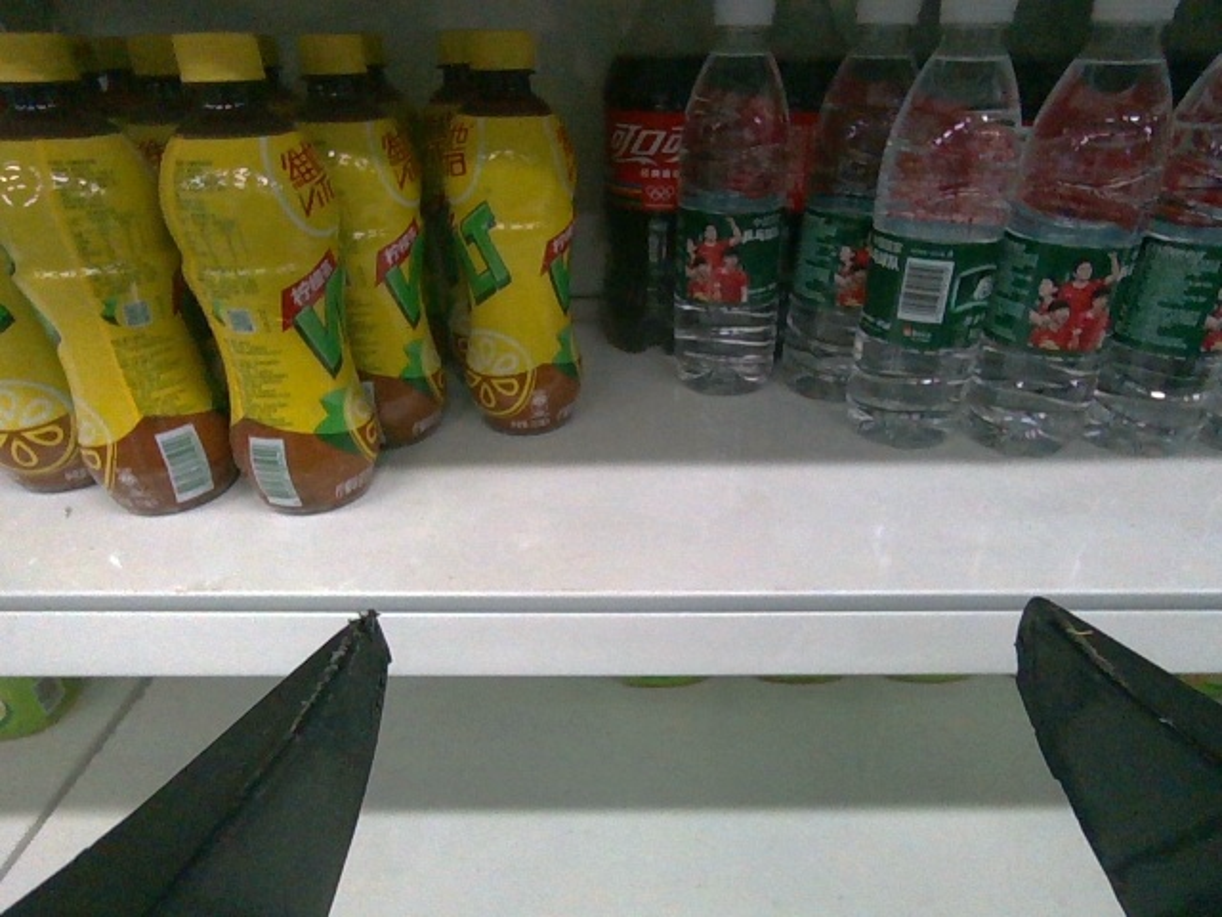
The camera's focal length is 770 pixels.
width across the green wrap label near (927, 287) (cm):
5.9
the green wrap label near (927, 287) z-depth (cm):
38.3
